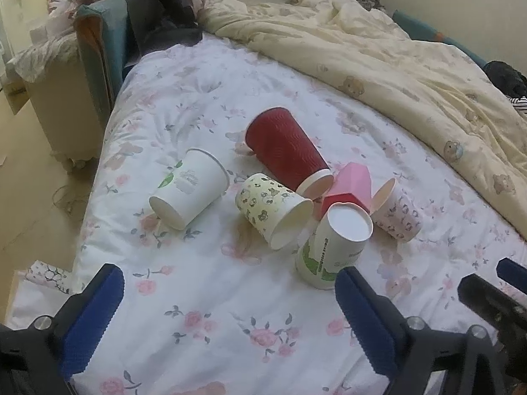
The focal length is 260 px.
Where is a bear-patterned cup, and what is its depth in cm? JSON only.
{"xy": [272, 208], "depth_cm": 26.8}
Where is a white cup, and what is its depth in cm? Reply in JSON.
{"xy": [191, 186], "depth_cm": 28.5}
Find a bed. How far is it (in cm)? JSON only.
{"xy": [227, 325], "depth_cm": 23.0}
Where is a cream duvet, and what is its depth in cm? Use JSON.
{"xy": [418, 61], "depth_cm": 67.2}
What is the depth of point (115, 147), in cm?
38.9
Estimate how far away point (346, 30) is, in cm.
90.6
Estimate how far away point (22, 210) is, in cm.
86.3
